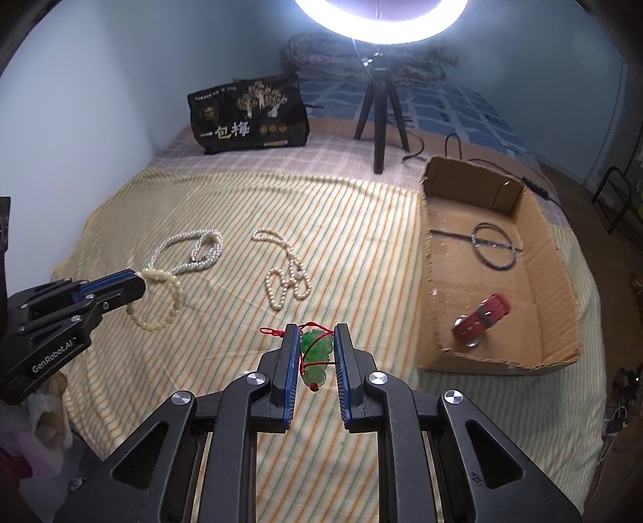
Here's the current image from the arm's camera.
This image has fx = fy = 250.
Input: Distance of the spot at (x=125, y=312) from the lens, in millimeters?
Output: approx. 246 mm
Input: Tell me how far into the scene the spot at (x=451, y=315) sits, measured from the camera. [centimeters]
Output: approx. 21.2 cm
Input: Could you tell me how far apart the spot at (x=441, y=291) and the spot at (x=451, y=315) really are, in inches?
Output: approx. 1.1 in
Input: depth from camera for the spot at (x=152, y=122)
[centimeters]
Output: approx. 44.3 cm
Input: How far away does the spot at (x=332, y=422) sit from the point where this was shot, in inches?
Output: approx. 6.9 in
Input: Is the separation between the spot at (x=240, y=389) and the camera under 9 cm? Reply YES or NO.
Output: YES
